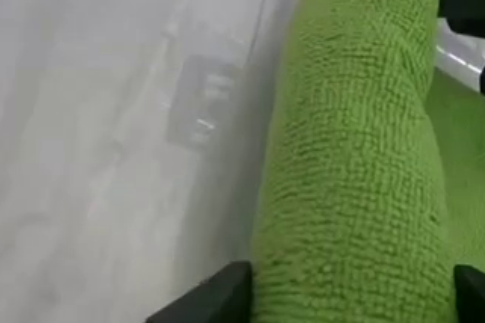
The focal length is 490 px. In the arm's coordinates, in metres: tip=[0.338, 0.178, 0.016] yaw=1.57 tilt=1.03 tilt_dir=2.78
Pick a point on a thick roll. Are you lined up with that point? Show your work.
Thick roll: at (349, 180)
Going straight down, the gripper lands at: (352, 279)
Offset right in the image ≈ -0.009 m
Offset up in the image ≈ 0.016 m
Image right, in the arm's axes = (cos(yaw), sin(yaw)) = (cos(1.57), sin(1.57)) = (0.001, 1.000)
Image up, in the arm's axes = (-sin(yaw), cos(yaw)) = (-1.000, 0.001)
Move = offset right × image right + offset up × image up = -0.009 × (0.001, 1.000) + 0.016 × (-1.000, 0.001) = (-0.016, -0.009) m
Target = tip + move = (0.338, 0.178) + (-0.016, -0.009) = (0.322, 0.169) m
Distance to move = √((-0.016)² + (-0.009)²) = 0.018 m
Lined up (within 0.02 m)? 0.018 < 0.02, so yes
